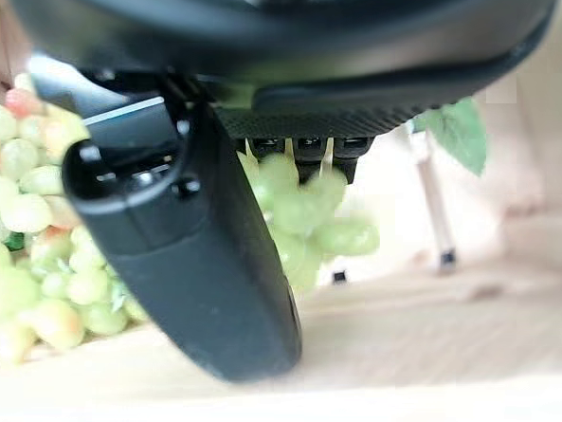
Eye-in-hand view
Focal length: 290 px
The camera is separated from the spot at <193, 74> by 5.5 centimetres.
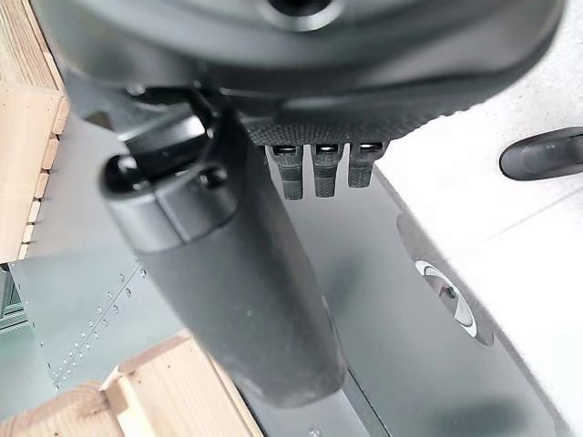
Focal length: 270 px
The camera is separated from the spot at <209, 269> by 6.7 centimetres.
